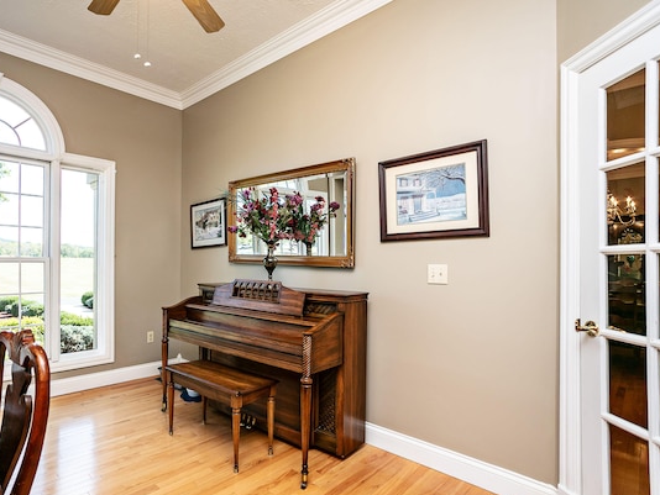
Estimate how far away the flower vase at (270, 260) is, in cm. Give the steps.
Edges: (274, 241), (268, 279)
Real span ≈ 28.9 cm
Span in the image = √((274 − 268)² + (279 − 241)²) = 38 px
Focal length ≈ 390 px
Depth = focal length × real span ÷ span in the image = 390 × 28.9 ÷ 38 = 296.6 cm
